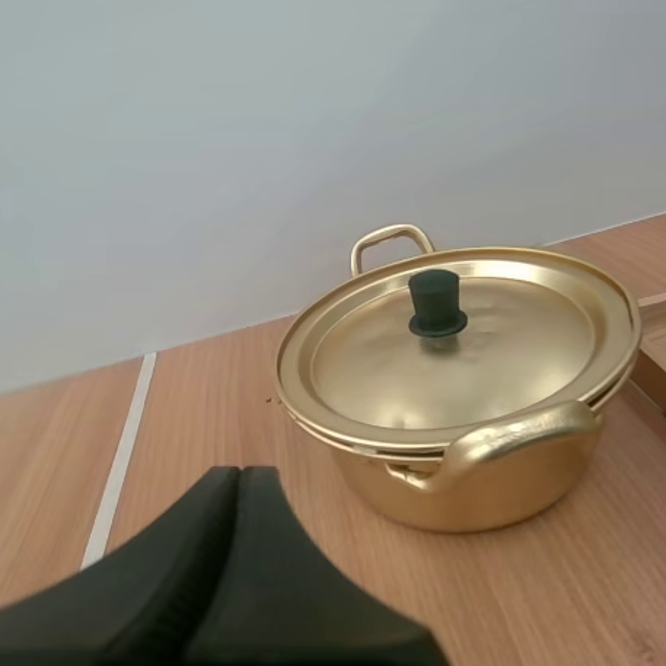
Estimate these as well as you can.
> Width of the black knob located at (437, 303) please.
My estimate is 2.0 centimeters.
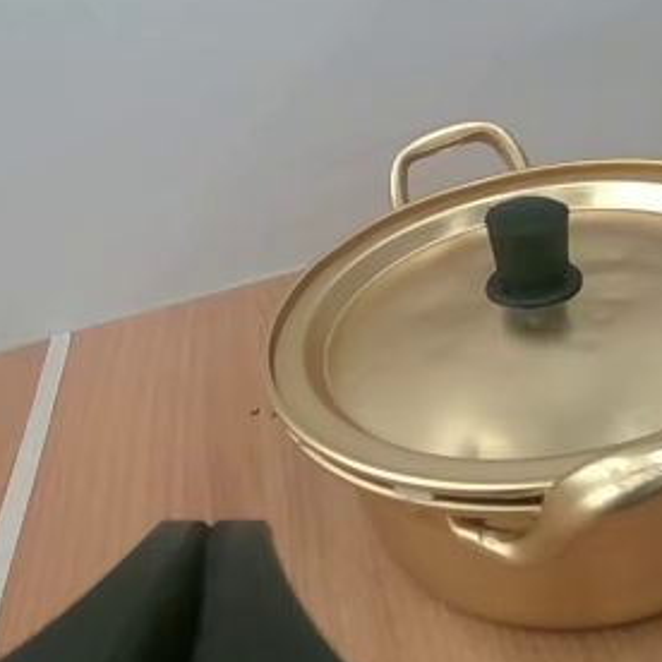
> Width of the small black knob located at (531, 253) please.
My estimate is 2.0 centimeters.
